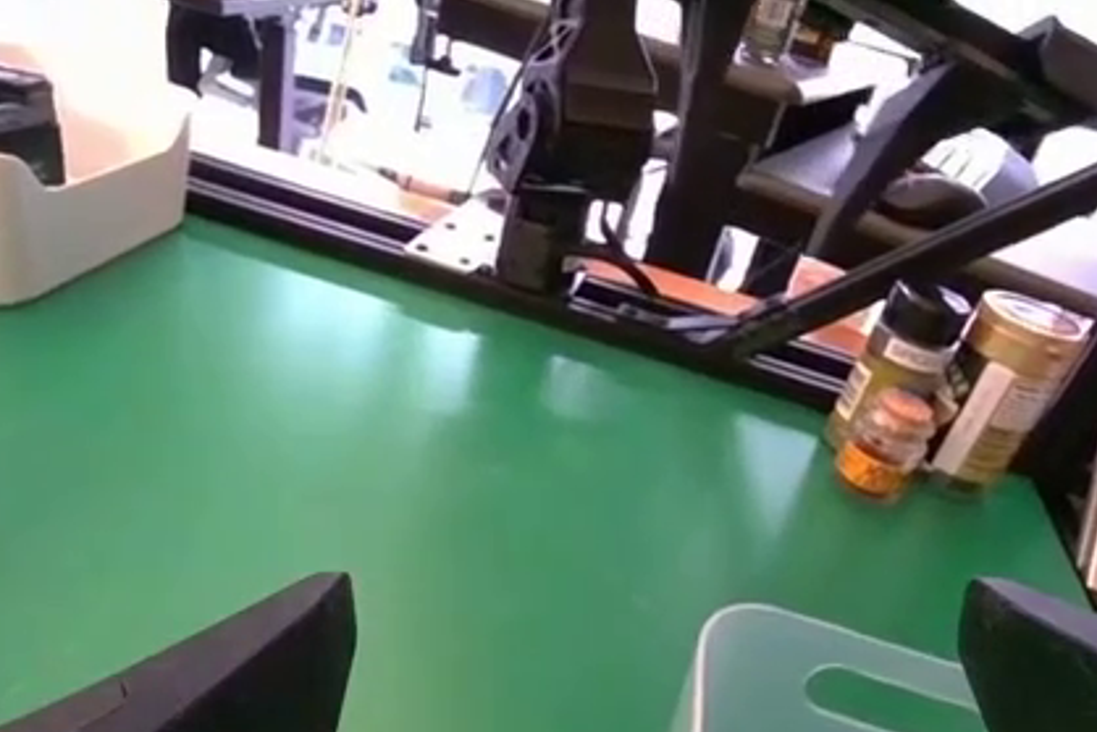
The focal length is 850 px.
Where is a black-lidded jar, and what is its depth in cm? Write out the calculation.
Position in the image: (909, 342)
Edge pixels: (862, 354), (935, 390)
Apparent size = √((935 − 862)² + (390 − 354)²) = 81 px
Actual size ≈ 4.4 cm
Depth = focal length × actual size ÷ apparent size = 850 × 4.4 ÷ 81 = 46.2 cm
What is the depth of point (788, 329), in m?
0.535
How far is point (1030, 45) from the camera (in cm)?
27.9
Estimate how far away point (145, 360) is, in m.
0.428
